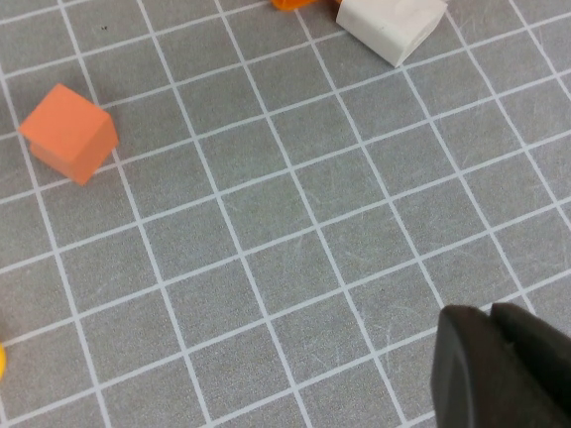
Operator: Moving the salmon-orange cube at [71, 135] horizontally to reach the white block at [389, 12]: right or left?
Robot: Right
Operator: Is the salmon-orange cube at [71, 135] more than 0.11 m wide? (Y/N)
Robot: N
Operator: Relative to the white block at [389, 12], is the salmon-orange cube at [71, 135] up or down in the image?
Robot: Down
